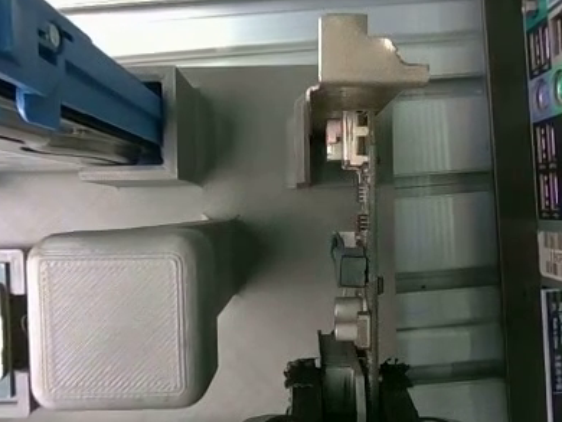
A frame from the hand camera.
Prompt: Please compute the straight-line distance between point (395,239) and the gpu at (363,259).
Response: 8.2 centimetres

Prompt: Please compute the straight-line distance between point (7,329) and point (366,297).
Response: 14.6 centimetres

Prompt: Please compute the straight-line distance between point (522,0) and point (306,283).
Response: 13.7 centimetres

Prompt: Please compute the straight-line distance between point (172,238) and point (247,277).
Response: 14.0 centimetres

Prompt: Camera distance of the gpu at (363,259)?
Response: 15.3 centimetres

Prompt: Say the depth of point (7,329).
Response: 22.2 centimetres

